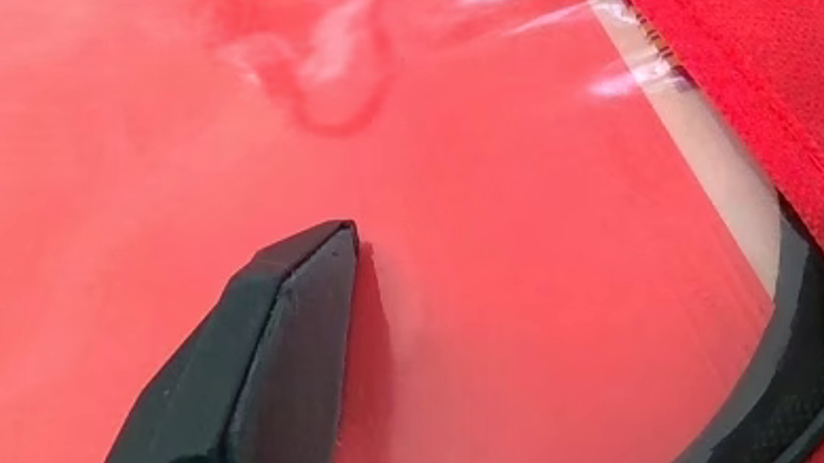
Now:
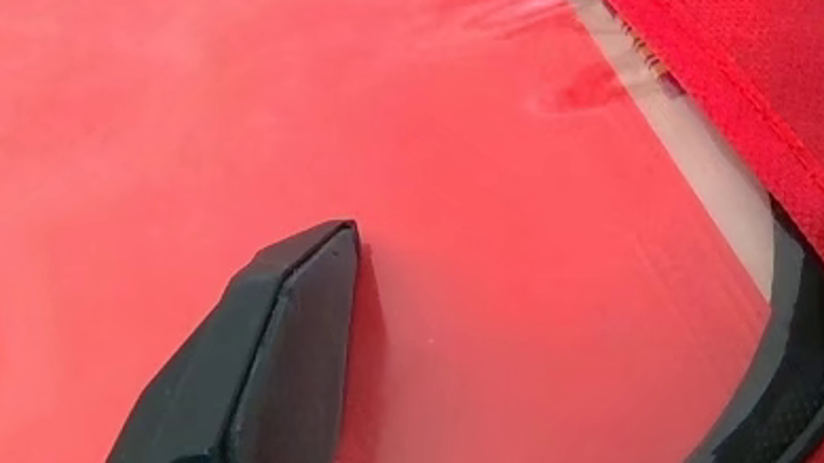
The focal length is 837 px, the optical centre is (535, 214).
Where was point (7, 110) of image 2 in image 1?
[24, 81]
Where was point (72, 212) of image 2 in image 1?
[85, 183]
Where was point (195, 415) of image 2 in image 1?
on the gripper
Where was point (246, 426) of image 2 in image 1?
on the gripper
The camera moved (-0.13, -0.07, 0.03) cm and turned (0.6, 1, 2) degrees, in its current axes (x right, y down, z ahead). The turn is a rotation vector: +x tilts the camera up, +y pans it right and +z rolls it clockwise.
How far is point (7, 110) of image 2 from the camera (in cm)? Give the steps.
Same point in image 1: (24, 81)
Lens distortion: small
Corrected for the turn = (24, 81) rotated by (-0.6, -1, -2) degrees = (0, 107)
Parallax in x = 0 - 7 = -7 px, too small to triangulate
Estimated depth ≈ 14.6 cm
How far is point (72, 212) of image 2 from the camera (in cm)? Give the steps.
Same point in image 1: (85, 183)
Lens distortion: small
Corrected for the turn = (85, 183) rotated by (-0.6, -1, -2) degrees = (65, 208)
Parallax in x = 65 - 72 = -7 px, too small to triangulate
Estimated depth ≈ 13.7 cm
